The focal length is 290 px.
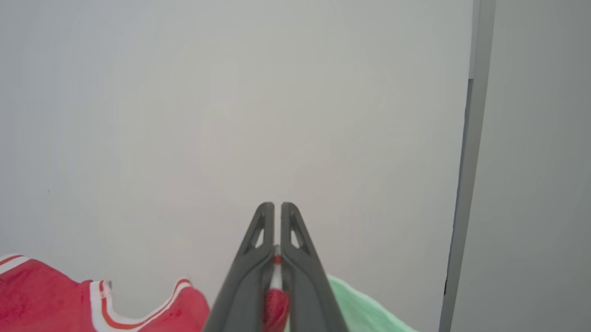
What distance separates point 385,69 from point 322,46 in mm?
93

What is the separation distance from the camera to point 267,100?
418 millimetres

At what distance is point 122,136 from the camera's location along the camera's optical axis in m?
0.434

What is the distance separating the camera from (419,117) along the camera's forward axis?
419 mm

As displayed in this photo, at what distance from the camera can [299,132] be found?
1.407 feet

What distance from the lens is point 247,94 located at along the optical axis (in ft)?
1.368

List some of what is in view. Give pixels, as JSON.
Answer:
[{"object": "garment", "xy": [49, 312]}]

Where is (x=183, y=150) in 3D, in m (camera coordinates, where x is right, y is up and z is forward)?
(-0.176, 0.024, 0.439)

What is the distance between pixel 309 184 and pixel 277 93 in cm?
14.7

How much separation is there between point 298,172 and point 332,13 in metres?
0.230

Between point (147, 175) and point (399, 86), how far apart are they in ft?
1.338

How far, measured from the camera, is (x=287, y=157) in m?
0.439

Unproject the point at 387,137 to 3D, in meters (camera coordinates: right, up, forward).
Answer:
(0.133, 0.042, 0.427)

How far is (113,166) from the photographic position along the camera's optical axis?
445mm

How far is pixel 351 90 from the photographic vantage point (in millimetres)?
412
